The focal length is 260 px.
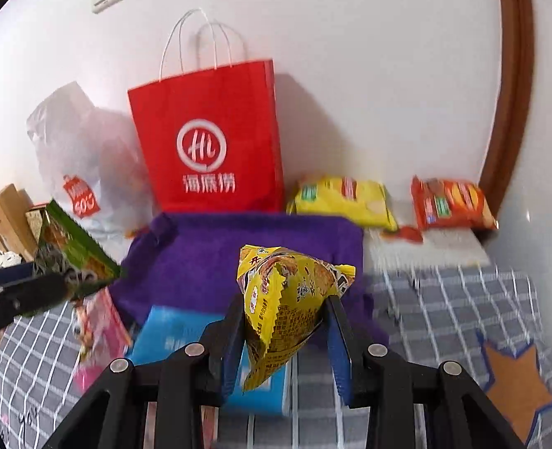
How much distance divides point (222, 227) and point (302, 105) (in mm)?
255

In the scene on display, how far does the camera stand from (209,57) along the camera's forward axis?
1.210ft

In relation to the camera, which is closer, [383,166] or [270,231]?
[270,231]

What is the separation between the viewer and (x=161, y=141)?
0.37 m

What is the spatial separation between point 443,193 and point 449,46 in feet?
0.96

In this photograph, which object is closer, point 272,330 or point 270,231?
point 272,330

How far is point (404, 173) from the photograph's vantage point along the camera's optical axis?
46.9cm

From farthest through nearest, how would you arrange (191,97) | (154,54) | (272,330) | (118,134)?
1. (118,134)
2. (154,54)
3. (191,97)
4. (272,330)

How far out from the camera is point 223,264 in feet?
1.21

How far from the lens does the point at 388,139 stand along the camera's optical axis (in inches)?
17.06

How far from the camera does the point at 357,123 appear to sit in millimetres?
424

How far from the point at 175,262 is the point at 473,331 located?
44.2cm

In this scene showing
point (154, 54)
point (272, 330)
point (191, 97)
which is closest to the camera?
point (272, 330)

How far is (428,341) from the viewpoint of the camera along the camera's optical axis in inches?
9.27

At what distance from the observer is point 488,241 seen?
1.475 ft

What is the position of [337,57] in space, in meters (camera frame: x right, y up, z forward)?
(0.100, 0.283, 0.354)

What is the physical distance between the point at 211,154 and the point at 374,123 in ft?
0.96

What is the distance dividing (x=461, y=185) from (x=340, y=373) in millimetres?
516

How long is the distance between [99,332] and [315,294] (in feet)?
0.93

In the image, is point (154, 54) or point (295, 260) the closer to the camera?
point (295, 260)

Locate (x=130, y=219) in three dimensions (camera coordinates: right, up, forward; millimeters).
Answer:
(-283, 13, 438)

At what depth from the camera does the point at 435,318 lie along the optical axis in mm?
258

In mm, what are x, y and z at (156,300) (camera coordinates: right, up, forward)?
(-165, -102, 313)
